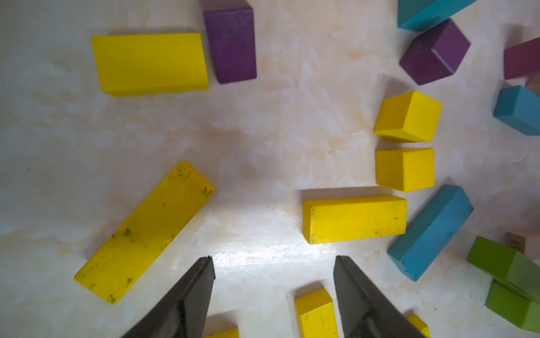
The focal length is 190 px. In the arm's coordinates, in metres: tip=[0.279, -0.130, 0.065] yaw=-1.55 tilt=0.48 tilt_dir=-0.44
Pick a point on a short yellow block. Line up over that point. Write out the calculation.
Short yellow block: pixel (364, 217)
Going straight down, the gripper lands at: (256, 226)
Offset right in the picture: about 0.087 m
Offset up in the picture: about 0.005 m
Picture right, in the arm's axes = (cos(yaw), sin(yaw)) = (cos(-1.55), sin(-1.55)) = (0.021, -1.000)
Picture up, in the arm's axes = (-sin(yaw), cos(yaw)) = (1.000, 0.021)
Move = offset right * picture right + offset up * picture up = 0.087 * (0.021, -1.000) + 0.005 * (1.000, 0.021) = (0.007, -0.087) m
Goal = tip + move = (0.279, -0.130) + (0.007, -0.087) = (0.286, -0.217) m
Distance to move = sqrt(0.007^2 + (-0.087)^2) = 0.087 m
Lined up to begin with (within 0.02 m)? 0.087 >= 0.02, so no
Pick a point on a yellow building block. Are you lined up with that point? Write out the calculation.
Yellow building block: pixel (113, 270)
Going straight down, the gripper lands at: (256, 226)
Offset right in the picture: about -0.091 m
Offset up in the picture: about -0.013 m
Picture right, in the arm's axes = (cos(yaw), sin(yaw)) = (cos(-1.55), sin(-1.55)) = (0.021, -1.000)
Picture up, in the arm's axes = (-sin(yaw), cos(yaw)) = (1.000, 0.021)
Move = offset right * picture right + offset up * picture up = -0.091 * (0.021, -1.000) + (-0.013) * (1.000, 0.021) = (-0.015, 0.091) m
Goal = tip + move = (0.279, -0.130) + (-0.015, 0.091) = (0.264, -0.039) m
Distance to move = sqrt((-0.015)^2 + 0.091^2) = 0.092 m
Lined up (within 0.02 m)? 0.092 >= 0.02, so no
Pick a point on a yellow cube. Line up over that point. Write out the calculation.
Yellow cube: pixel (407, 121)
Going straight down, the gripper lands at: (256, 226)
Offset right in the picture: about 0.111 m
Offset up in the picture: about 0.077 m
Picture right, in the arm's axes = (cos(yaw), sin(yaw)) = (cos(-1.55), sin(-1.55)) = (0.021, -1.000)
Picture up, in the arm's axes = (-sin(yaw), cos(yaw)) = (1.000, 0.021)
Move = offset right * picture right + offset up * picture up = 0.111 * (0.021, -1.000) + 0.077 * (1.000, 0.021) = (0.079, -0.109) m
Goal = tip + move = (0.279, -0.130) + (0.079, -0.109) = (0.358, -0.239) m
Distance to move = sqrt(0.079^2 + (-0.109)^2) = 0.135 m
Lined up to begin with (within 0.02 m)? 0.135 >= 0.02, so no
